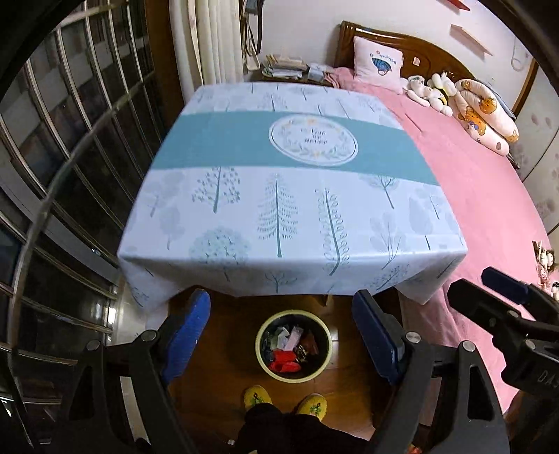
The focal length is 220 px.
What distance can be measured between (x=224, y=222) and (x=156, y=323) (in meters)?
0.61

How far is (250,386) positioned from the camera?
2.372ft

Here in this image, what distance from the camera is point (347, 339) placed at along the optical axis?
83.5 cm

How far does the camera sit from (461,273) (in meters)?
0.44

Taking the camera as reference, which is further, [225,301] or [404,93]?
[404,93]

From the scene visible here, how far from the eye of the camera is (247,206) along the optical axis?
13.36 inches

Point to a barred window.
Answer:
(70,147)

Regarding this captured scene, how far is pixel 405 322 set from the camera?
597mm

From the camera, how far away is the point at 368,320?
9.1 centimetres

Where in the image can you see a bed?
[489, 196]

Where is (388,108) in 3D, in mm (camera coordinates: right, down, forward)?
(572, -663, 869)

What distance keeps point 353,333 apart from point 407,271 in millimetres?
619

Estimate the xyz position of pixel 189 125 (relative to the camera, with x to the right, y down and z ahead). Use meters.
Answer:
(-0.223, -0.275, 0.457)

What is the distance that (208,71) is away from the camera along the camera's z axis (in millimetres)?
656

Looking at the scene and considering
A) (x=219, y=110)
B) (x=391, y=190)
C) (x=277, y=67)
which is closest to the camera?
(x=391, y=190)

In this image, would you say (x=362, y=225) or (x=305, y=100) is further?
(x=305, y=100)

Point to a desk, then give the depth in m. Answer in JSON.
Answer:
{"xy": [287, 196], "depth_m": 0.354}

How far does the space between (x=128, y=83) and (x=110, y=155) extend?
11.19 inches

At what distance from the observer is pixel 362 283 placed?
1.272 feet

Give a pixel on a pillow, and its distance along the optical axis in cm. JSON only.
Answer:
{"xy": [377, 65], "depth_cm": 94.9}

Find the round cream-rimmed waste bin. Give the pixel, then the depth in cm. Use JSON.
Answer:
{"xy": [293, 344], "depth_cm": 73.0}

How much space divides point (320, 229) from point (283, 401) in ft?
2.58
